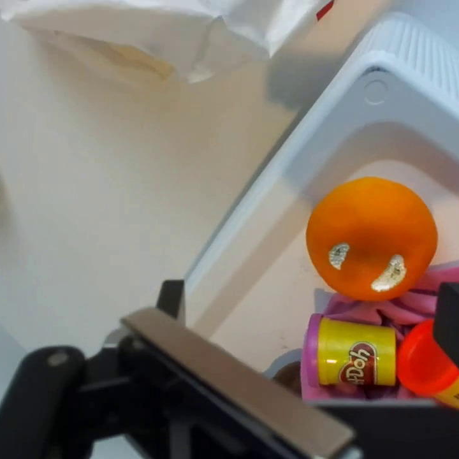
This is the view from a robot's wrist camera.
**Question:** Which half of the frame is the better place to drop a tool that must not touch the orange ball at 371,236, right or left?
**Answer:** left

**Question:** Measuring x from the photo's centre, increasing to the left, is the orange ball at 371,236's horizontal error negative or positive?
**Answer:** negative

**Question:** A caption banner slides in from one edge of the photo. From which edge, top or bottom, must it come to cover the yellow Play-Doh can at 358,352 before the orange ball at 371,236?
**Answer:** bottom

**Question:** Suppose the yellow Play-Doh can at 358,352 and a cup placed at the exact middle of the image trade positions. Which way does the cup travel, right or left?
**Answer:** right

